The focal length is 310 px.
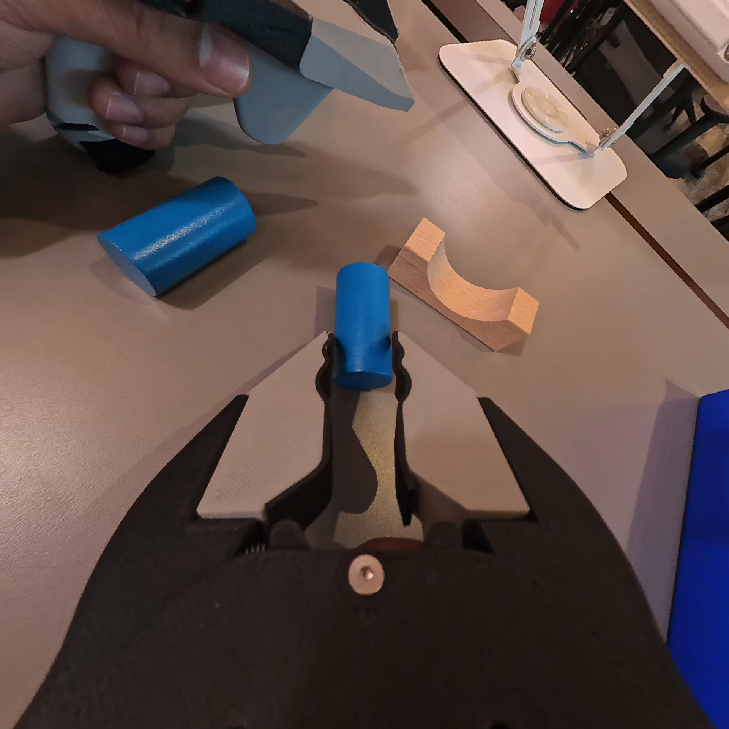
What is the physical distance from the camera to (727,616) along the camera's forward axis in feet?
0.529

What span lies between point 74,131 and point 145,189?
3.1 centimetres

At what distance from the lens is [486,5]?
40.6cm

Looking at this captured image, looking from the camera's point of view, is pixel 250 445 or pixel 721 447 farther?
pixel 721 447

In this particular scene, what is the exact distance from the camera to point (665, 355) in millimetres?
273

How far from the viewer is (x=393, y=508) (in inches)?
5.93

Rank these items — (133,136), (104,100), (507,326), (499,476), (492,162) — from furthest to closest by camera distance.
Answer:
(492,162), (507,326), (133,136), (104,100), (499,476)

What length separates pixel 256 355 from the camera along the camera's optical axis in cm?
15.4

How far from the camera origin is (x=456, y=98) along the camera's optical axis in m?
0.302

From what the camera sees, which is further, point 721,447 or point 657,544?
point 721,447

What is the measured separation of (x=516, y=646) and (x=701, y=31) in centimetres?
32.6

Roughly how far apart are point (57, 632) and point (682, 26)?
0.427 metres

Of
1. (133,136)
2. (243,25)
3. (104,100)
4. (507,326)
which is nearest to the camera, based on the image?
(243,25)

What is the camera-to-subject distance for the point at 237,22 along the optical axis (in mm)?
89

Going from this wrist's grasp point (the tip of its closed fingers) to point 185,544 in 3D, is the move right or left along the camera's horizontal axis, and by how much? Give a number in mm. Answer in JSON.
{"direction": "left", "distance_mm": 33}

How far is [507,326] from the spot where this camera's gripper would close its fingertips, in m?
0.092

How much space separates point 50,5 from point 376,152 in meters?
0.191

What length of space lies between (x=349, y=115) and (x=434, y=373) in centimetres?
24.3

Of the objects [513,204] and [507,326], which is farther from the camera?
[513,204]

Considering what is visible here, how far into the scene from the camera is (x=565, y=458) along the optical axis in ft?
0.644

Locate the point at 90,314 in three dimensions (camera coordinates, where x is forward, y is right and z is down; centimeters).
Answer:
(13.6, -12.1, -2.2)

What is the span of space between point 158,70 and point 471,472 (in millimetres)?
156

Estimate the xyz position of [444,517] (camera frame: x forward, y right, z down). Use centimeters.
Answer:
(6.6, 1.7, 3.3)

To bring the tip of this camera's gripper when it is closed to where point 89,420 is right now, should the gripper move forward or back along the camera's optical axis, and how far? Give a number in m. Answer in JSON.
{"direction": "back", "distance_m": 0.030}

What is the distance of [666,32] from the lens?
0.200m

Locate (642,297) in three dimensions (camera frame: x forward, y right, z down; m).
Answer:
(0.292, 0.265, -0.064)

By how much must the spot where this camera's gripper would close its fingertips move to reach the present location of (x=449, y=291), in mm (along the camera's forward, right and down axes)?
(46, 55, -33)
